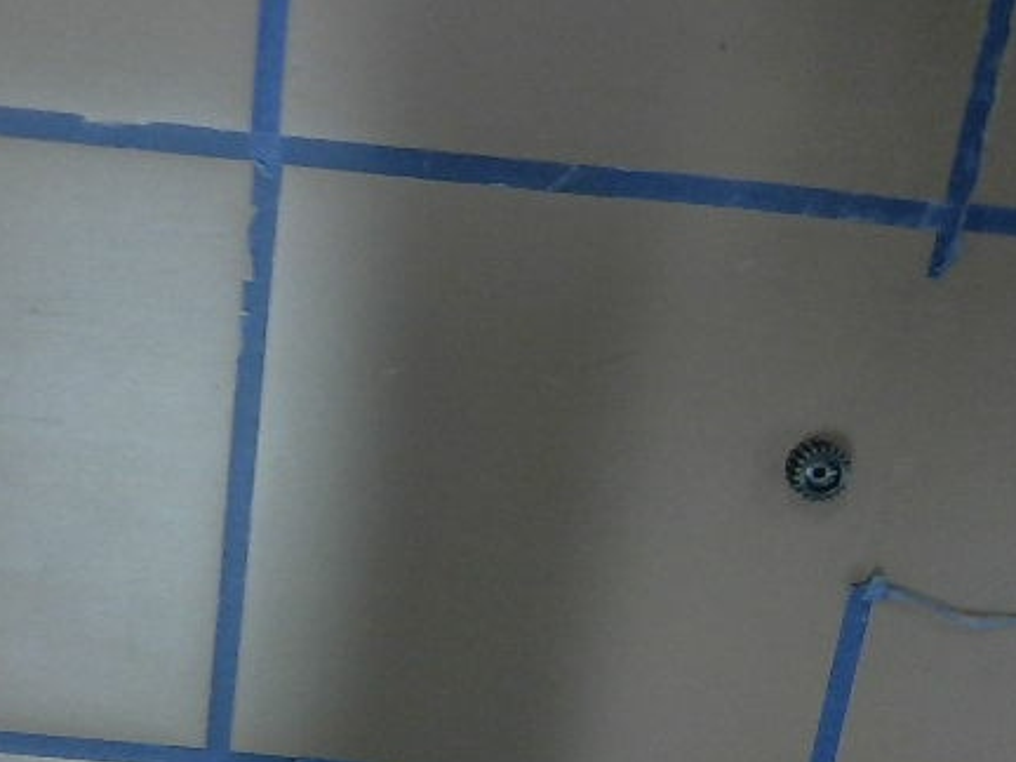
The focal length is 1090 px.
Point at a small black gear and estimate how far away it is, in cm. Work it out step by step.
Pixel: (819, 464)
Opposite edges: (786, 469), (850, 469)
Span in pixels = 850 - 786 = 64 px
Real span: about 2.3 cm
Distance = focal length * real span / span in pixels = 1090 * 2.3 / 64 = 39.2 cm
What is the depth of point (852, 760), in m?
0.439
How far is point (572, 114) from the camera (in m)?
0.374
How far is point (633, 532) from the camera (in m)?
0.414
